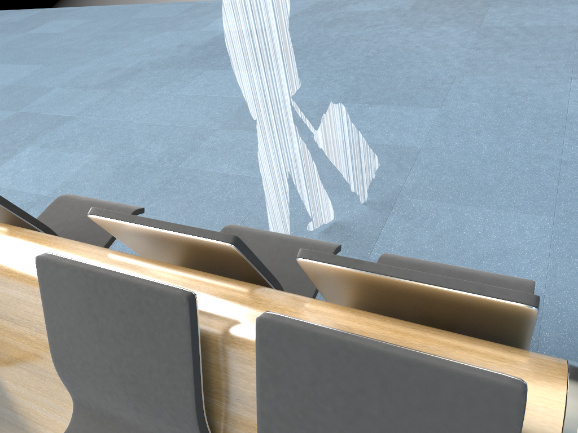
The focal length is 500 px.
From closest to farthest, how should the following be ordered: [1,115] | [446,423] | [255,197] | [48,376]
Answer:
[446,423] < [48,376] < [255,197] < [1,115]

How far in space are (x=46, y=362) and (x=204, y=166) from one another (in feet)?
6.21

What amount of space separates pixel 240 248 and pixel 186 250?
0.21 m

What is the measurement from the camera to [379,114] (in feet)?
11.1

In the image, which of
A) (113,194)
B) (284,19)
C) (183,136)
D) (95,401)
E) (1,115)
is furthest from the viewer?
(1,115)

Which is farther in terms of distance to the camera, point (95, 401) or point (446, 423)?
point (95, 401)

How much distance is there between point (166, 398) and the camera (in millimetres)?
1181

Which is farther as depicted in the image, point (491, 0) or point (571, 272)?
point (491, 0)

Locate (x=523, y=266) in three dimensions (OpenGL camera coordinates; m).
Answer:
(1.00, -0.21, -2.13)

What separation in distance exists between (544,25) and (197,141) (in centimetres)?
296

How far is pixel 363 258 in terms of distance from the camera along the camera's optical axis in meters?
2.33

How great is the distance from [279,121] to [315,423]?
138 cm

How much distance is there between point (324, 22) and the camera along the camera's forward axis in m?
5.05

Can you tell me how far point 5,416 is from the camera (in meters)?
1.77

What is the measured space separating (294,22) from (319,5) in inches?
20.4

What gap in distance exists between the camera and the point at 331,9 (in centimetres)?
536

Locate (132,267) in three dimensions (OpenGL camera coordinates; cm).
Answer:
(-41, -14, -133)

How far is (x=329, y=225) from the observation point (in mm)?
2561

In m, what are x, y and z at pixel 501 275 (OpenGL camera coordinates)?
(0.68, -0.19, -1.61)

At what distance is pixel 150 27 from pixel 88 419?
5484 mm

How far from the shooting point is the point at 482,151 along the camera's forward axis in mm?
2834

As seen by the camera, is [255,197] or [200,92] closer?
[255,197]

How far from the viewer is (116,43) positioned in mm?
5726
